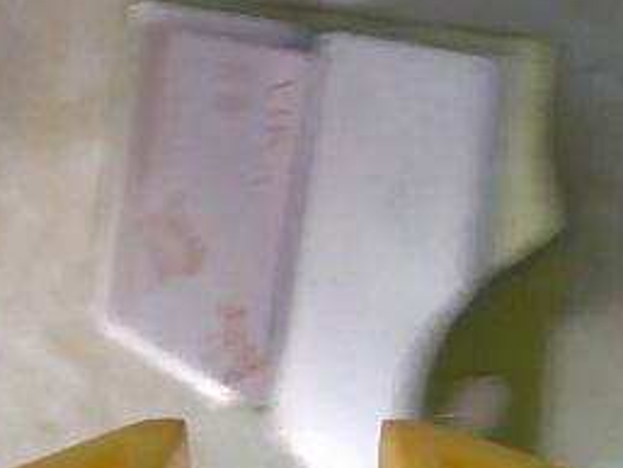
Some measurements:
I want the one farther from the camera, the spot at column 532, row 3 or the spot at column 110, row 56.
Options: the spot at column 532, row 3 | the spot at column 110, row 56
the spot at column 110, row 56

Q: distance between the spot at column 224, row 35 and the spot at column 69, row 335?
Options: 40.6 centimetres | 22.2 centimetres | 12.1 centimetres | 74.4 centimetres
12.1 centimetres

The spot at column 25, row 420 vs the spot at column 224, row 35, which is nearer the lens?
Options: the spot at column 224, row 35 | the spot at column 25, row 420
the spot at column 224, row 35

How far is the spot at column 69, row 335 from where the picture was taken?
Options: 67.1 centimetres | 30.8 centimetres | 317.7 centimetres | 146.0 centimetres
30.8 centimetres

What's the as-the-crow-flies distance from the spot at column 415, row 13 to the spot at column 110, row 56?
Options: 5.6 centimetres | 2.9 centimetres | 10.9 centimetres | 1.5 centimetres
10.9 centimetres

